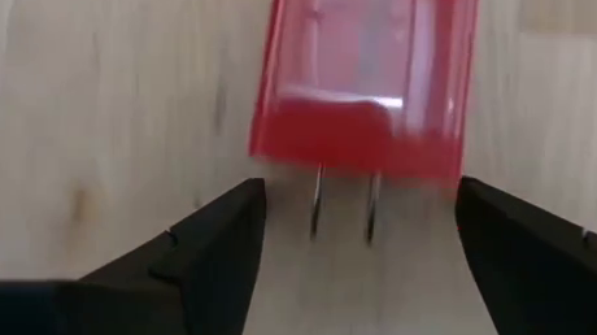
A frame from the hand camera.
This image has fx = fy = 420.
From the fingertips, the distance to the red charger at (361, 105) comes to 3.2 cm.
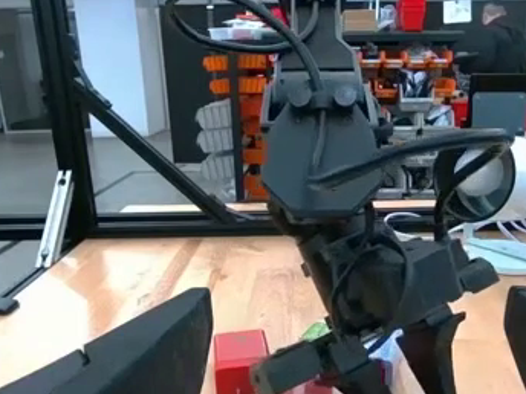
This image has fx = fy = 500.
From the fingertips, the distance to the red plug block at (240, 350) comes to 30.7 cm.
